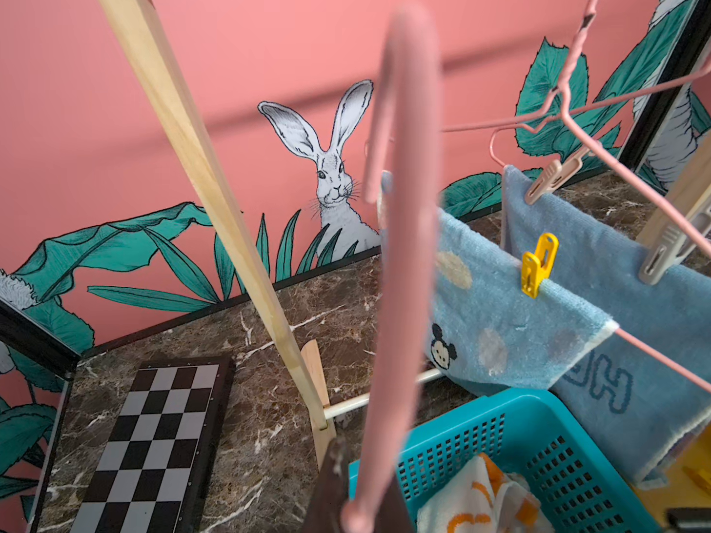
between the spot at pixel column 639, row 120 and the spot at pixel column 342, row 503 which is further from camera The spot at pixel column 639, row 120 is further away.
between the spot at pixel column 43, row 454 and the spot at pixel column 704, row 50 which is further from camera The spot at pixel column 704, row 50 is further away.
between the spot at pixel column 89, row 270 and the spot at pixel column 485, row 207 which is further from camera The spot at pixel column 485, row 207 is further away.
